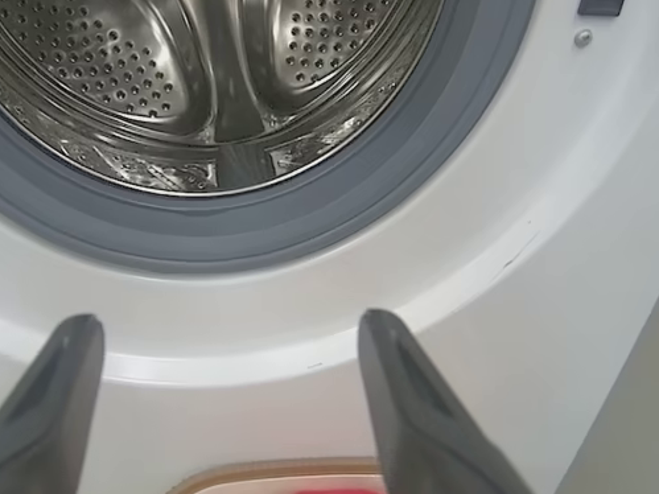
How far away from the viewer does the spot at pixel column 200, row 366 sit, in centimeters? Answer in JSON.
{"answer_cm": 42.1}
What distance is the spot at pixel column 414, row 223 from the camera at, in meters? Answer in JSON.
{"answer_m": 0.397}
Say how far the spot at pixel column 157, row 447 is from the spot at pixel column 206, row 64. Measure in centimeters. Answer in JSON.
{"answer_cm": 40.4}
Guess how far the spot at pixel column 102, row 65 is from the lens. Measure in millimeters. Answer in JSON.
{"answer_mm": 616}
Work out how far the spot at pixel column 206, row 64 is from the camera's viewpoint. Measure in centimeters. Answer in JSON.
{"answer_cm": 67.0}
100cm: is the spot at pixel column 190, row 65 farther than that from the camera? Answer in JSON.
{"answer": false}
